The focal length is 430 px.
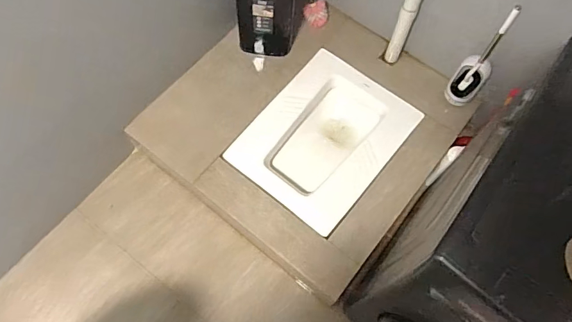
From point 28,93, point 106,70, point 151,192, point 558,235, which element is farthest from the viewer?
point 151,192

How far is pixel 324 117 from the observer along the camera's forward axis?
176.0 cm

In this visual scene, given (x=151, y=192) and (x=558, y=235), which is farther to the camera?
(x=151, y=192)

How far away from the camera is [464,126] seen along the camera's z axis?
1623 mm

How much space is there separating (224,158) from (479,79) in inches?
35.72

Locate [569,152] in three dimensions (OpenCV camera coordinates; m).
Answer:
(0.484, -0.015, 0.736)

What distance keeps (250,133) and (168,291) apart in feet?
1.95

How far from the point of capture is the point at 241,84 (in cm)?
163.6

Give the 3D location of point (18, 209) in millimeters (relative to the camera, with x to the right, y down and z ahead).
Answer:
(-845, 153, 1358)

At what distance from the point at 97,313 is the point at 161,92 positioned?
76.8cm

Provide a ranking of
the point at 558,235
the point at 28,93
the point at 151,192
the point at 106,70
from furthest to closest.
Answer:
the point at 151,192 > the point at 106,70 > the point at 28,93 > the point at 558,235

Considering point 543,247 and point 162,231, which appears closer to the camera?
point 543,247

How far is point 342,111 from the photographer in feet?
5.64

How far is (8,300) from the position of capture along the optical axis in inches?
54.47

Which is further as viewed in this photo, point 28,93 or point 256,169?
point 256,169

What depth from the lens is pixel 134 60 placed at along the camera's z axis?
1.44 metres

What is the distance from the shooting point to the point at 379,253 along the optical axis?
139.9cm

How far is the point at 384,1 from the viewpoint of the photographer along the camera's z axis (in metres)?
1.57

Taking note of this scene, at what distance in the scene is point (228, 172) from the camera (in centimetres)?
144.1

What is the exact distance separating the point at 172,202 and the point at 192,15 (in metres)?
0.66

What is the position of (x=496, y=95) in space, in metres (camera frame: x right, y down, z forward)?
(0.728, -0.225, 1.490)

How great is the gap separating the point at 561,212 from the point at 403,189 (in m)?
0.76

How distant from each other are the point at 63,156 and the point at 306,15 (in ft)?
3.29
